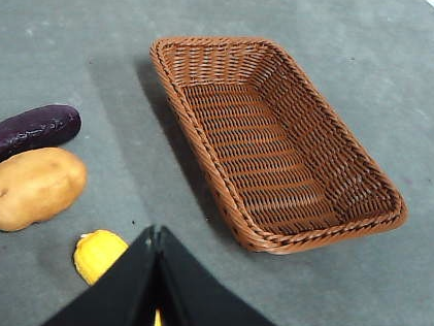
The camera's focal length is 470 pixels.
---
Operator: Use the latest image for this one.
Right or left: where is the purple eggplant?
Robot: left
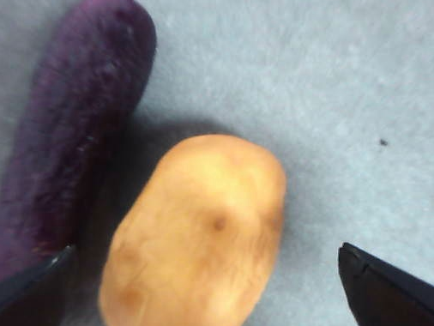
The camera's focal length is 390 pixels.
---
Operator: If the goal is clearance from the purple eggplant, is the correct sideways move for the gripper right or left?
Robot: right
